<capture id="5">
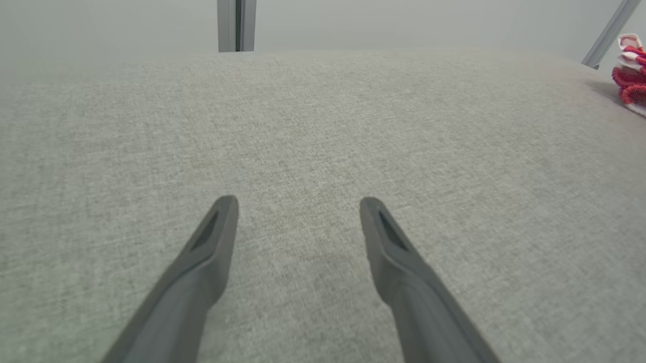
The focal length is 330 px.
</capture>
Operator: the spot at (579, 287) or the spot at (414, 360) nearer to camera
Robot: the spot at (414, 360)
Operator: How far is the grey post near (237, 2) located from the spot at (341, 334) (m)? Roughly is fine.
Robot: about 0.57 m
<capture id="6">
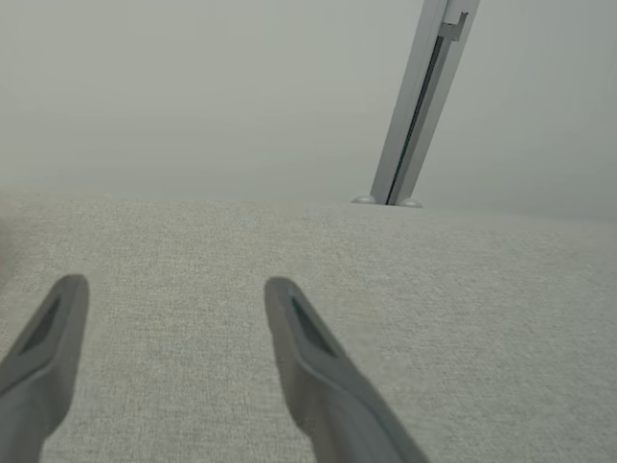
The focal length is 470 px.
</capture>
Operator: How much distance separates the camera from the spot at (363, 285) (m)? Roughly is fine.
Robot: about 0.31 m
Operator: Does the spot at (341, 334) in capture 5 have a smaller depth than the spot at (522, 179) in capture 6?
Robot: yep
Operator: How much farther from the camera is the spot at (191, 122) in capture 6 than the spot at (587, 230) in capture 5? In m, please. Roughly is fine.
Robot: 0.52 m
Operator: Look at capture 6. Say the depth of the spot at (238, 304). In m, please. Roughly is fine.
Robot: about 0.27 m
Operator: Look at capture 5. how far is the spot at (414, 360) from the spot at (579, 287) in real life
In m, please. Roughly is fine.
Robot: about 0.10 m
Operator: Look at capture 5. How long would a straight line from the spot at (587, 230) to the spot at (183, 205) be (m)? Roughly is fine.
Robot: about 0.18 m
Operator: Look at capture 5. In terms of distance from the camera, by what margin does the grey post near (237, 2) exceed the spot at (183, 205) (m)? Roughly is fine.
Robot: about 0.41 m
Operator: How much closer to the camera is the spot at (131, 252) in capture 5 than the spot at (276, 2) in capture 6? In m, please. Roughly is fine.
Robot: 0.51 m
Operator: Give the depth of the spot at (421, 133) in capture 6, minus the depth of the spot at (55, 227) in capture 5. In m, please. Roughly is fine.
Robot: 0.63 m
